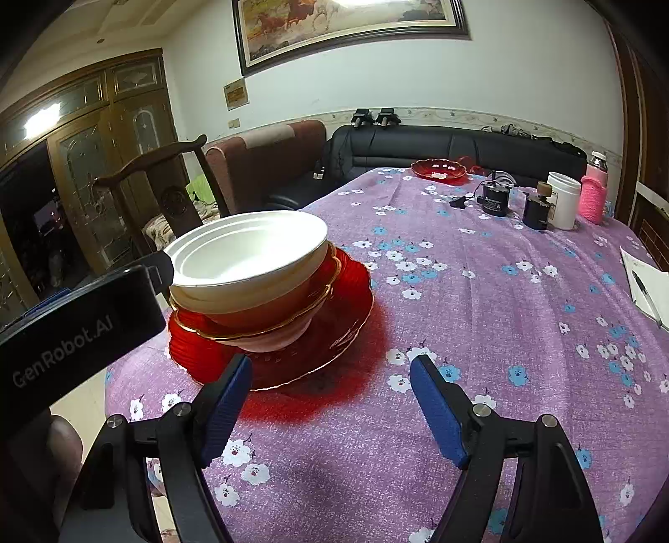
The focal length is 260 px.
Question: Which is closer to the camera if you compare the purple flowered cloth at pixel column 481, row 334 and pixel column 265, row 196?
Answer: The purple flowered cloth at pixel column 481, row 334

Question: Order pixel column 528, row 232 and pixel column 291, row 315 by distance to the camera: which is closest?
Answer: Pixel column 291, row 315

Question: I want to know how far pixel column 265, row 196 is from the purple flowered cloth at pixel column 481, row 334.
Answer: Around 143.3 centimetres

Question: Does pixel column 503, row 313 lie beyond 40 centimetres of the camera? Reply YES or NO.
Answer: NO

